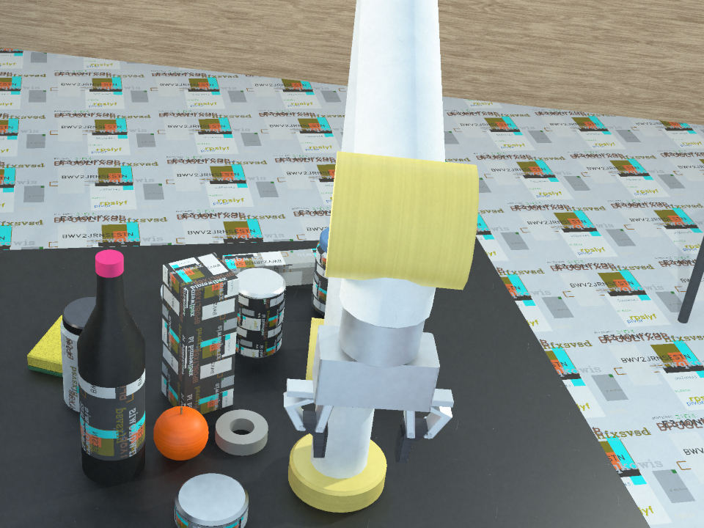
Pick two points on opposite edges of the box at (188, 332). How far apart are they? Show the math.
Physical span ≈ 9.6 cm
Edge pixels: (162, 332), (236, 333)
Span in pixels = √((236 - 162)² + (333 - 332)²) = 74 px
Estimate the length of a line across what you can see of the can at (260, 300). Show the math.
Physical span ≈ 12.6 cm
Edge pixels: (260, 357), (261, 268)
Span in pixels = √((261 - 260)² + (357 - 268)²) = 89 px
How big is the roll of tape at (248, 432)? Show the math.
Physical span ≈ 6.5 cm
Edge pixels: (215, 432), (267, 432)
Span in pixels = 267 - 215 = 52 px
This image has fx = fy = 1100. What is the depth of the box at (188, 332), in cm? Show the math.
Depth = focal length × physical span / span in pixels = 1100 × 9.6 / 74 = 142.7 cm
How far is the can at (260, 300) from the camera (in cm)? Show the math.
Depth = focal length × physical span / span in pixels = 1100 × 12.6 / 89 = 155.7 cm
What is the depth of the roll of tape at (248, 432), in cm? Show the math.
Depth = focal length × physical span / span in pixels = 1100 × 6.5 / 52 = 137.5 cm
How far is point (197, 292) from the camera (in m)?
1.335
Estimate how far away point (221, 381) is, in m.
1.436
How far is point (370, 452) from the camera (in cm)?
136.5
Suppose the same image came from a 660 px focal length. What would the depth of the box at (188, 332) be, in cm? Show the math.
Depth = focal length × physical span / span in pixels = 660 × 9.6 / 74 = 85.6 cm
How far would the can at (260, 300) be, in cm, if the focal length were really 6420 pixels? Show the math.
Depth = focal length × physical span / span in pixels = 6420 × 12.6 / 89 = 908.9 cm
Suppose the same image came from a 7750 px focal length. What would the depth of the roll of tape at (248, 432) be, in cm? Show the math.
Depth = focal length × physical span / span in pixels = 7750 × 6.5 / 52 = 968.8 cm
